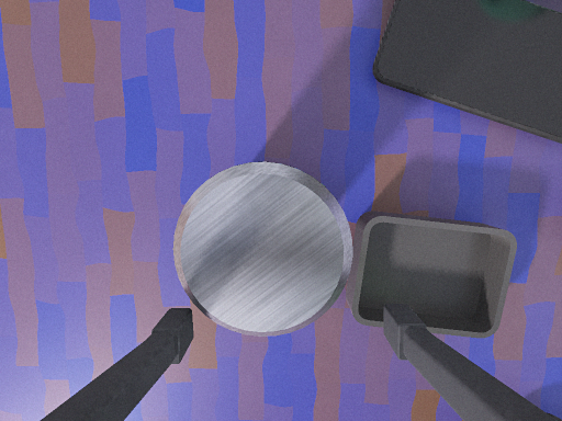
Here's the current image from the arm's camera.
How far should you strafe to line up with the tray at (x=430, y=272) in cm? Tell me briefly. 10.7 centimeters to the right or so.
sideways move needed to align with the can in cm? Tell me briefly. Approximately 0.9 centimeters to the left.
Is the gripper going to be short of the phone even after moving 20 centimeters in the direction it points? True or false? false
